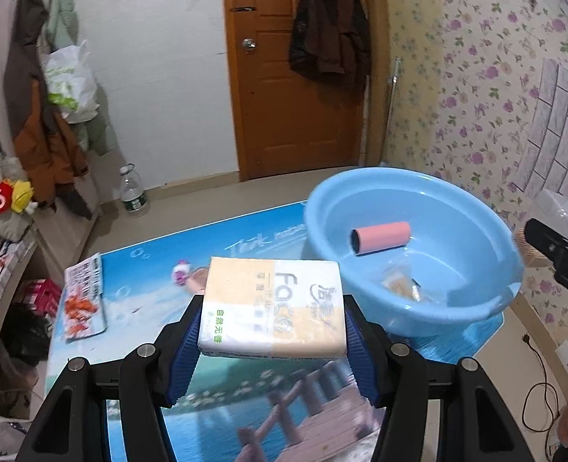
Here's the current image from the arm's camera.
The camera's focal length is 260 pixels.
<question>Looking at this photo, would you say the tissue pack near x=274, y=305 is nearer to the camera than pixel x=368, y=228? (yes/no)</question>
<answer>Yes.</answer>
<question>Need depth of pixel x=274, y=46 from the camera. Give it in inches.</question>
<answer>46.8 in.</answer>
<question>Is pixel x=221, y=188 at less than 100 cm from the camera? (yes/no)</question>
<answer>No.</answer>
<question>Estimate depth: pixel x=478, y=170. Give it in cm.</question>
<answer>92.6 cm.</answer>
